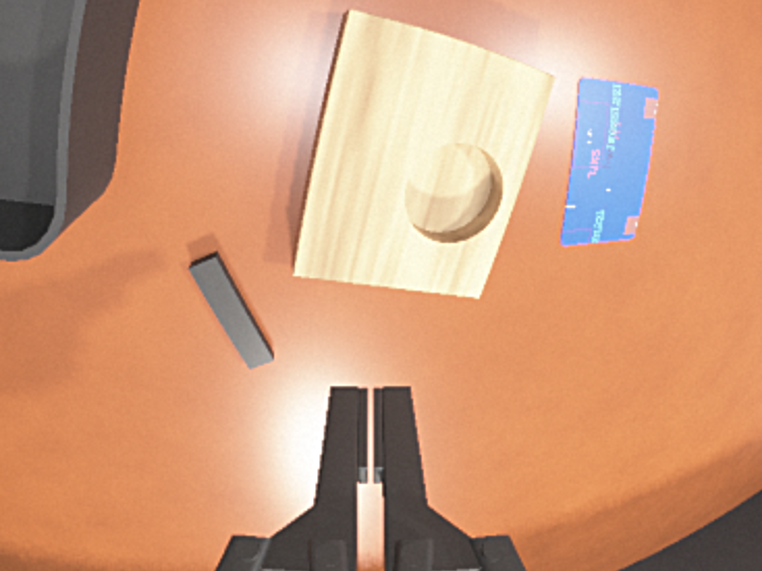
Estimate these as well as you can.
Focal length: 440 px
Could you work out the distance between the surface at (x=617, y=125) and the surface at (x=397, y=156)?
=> 12 cm.
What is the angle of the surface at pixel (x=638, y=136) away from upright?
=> 90°.
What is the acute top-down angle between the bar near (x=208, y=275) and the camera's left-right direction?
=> 73°.
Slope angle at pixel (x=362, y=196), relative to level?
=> 0°.
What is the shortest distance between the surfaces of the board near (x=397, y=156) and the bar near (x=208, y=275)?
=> 3 cm.
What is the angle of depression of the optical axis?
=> 58°.
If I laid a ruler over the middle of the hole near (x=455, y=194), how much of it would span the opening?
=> 4 cm.
